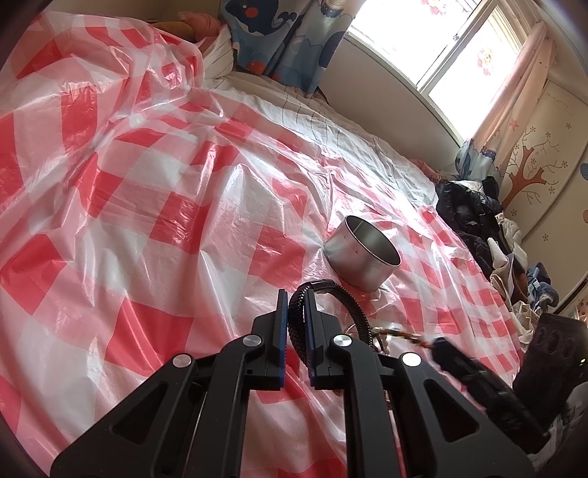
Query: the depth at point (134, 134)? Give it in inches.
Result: Depth: 8.4 in.
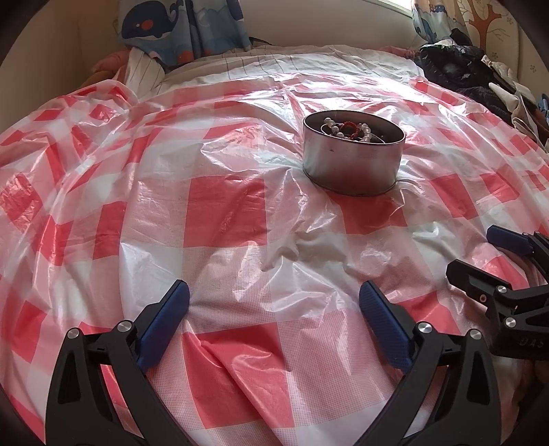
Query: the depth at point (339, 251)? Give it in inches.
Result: Depth: 5.0 in.
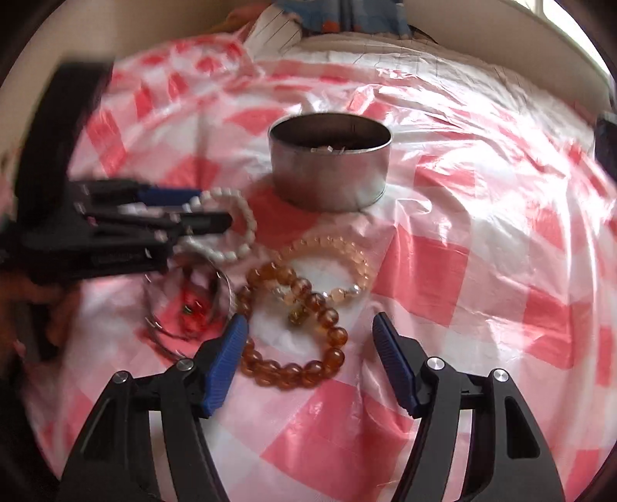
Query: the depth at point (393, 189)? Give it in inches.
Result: Depth: 7.1 in.
